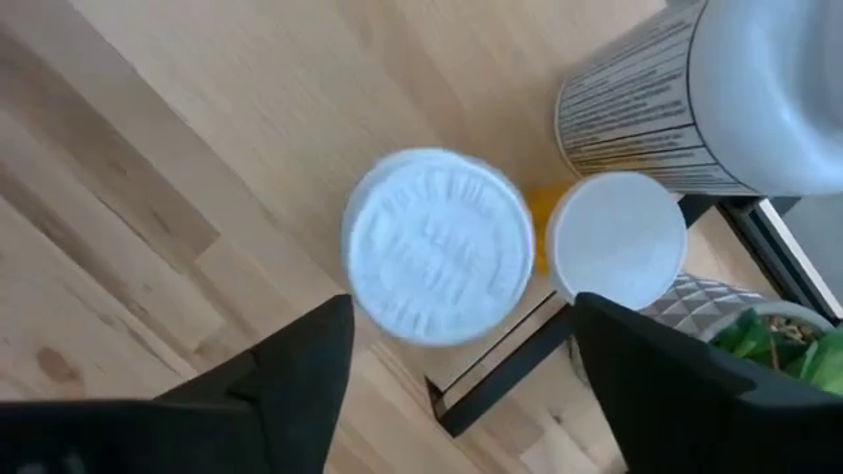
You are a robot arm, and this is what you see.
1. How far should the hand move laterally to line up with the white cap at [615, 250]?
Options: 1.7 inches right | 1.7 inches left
1.7 inches right
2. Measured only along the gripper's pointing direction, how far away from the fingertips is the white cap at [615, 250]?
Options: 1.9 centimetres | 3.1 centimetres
1.9 centimetres
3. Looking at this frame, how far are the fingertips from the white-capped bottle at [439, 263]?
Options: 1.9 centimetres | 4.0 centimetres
1.9 centimetres
